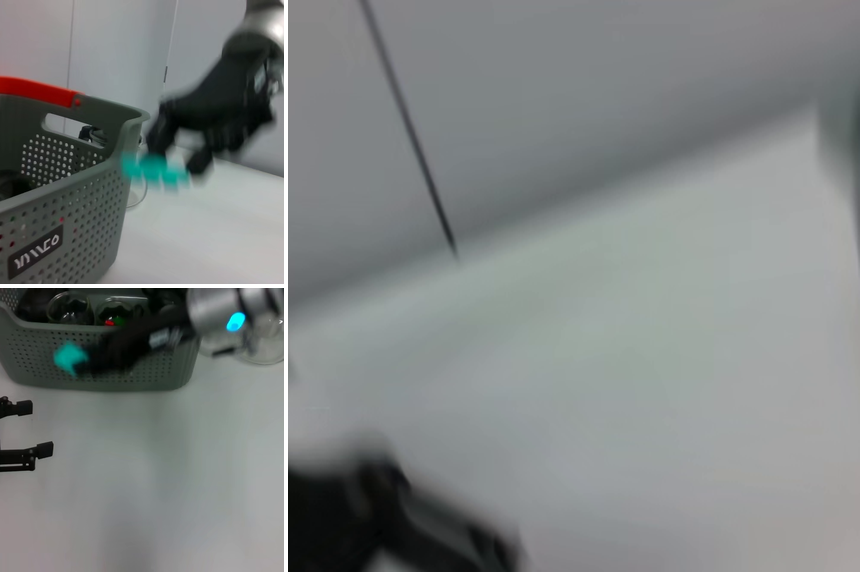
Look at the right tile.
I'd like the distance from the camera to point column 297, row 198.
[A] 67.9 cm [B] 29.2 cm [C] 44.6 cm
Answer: A
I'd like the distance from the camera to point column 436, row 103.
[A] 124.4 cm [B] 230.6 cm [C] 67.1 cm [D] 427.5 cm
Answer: C
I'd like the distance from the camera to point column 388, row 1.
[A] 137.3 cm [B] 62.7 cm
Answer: B
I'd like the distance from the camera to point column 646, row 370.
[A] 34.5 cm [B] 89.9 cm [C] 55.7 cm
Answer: C
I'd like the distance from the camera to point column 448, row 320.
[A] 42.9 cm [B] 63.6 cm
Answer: B
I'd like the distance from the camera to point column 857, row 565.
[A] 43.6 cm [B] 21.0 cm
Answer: A
